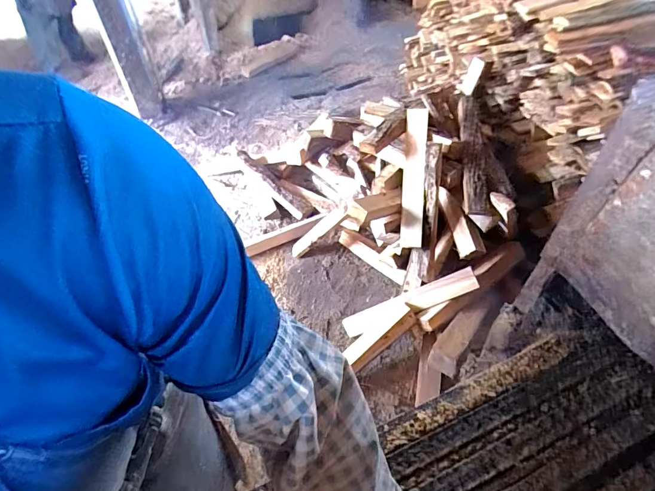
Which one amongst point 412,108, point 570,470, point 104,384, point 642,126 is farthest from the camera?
point 412,108

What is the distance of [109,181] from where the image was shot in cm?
17.4

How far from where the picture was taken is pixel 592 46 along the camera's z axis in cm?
121.7

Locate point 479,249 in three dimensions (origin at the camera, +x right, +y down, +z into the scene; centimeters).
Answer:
(52.8, 1.5, 139.9)

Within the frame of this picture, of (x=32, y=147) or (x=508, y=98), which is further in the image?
(x=508, y=98)

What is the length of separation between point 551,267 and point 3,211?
71.6 cm

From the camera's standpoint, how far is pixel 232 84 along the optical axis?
2630 millimetres

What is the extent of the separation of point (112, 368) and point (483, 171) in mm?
1328

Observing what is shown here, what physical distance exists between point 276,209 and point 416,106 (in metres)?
0.852

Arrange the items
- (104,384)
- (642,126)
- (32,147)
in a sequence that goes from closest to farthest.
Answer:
(32,147), (104,384), (642,126)

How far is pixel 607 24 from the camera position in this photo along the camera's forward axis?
1235mm

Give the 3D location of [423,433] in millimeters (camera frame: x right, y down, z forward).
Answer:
(133, 261, 560)

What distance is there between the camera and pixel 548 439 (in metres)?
0.550

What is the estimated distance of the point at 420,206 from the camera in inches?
58.58

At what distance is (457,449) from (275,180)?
1.777 metres

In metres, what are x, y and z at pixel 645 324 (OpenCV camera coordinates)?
(0.405, 0.100, 0.513)

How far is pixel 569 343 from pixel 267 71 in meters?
2.514

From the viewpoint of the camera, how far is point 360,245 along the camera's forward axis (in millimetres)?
1842

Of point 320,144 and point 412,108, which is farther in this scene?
point 320,144

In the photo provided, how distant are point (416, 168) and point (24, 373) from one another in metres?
1.408

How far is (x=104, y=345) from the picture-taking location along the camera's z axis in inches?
7.85

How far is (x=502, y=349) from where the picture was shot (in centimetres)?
82.2

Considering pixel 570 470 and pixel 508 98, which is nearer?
pixel 570 470
